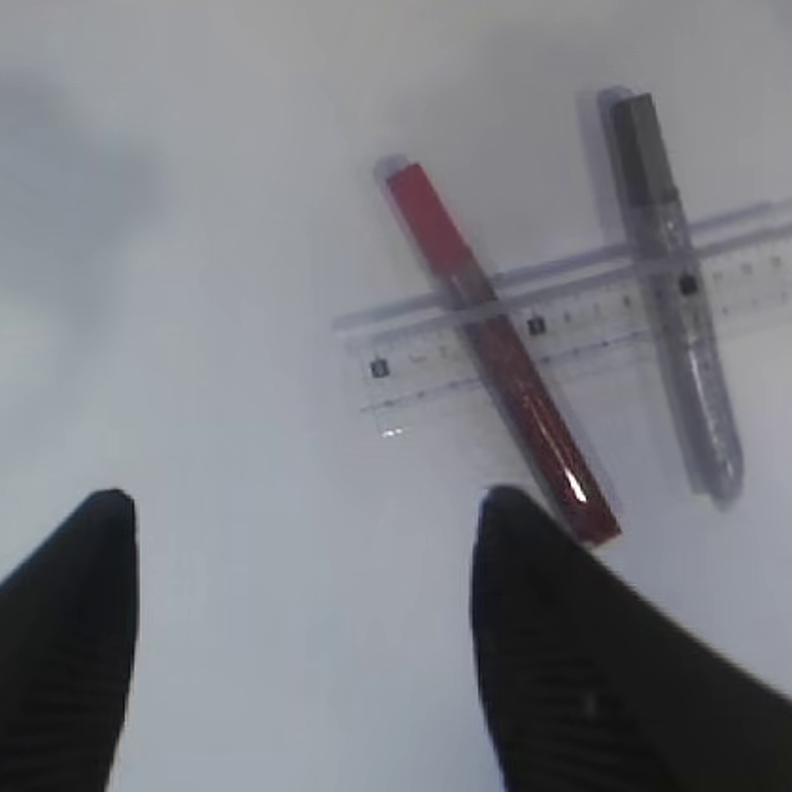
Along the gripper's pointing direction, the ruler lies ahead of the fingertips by 184 mm.
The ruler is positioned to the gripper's right.
